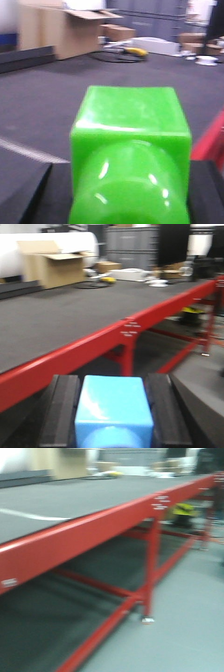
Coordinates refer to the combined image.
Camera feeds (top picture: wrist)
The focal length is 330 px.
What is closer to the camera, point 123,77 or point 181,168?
point 181,168

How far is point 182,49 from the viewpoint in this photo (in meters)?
2.153

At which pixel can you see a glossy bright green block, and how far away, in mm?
[131,124], 97 mm

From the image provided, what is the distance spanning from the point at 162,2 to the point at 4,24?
1131mm

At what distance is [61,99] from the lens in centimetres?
113.3

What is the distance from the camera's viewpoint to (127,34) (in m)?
2.279

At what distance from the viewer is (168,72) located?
1570 mm

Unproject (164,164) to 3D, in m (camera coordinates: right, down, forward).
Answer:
(0.014, 0.014, 0.088)

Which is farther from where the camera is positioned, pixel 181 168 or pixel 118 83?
pixel 118 83

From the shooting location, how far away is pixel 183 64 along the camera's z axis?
178.0cm

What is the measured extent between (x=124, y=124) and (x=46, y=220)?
0.109ft

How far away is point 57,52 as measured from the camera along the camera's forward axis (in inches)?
63.01

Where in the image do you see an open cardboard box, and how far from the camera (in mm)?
(51, 27), 1569 mm

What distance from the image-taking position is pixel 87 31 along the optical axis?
1.779m

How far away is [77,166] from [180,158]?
1.15 inches

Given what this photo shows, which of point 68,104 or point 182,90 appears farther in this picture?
point 182,90

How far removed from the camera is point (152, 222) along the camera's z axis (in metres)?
0.081

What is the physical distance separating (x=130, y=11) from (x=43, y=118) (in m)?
1.650

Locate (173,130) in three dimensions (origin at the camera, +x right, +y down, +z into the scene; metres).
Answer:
(0.018, 0.005, 0.095)
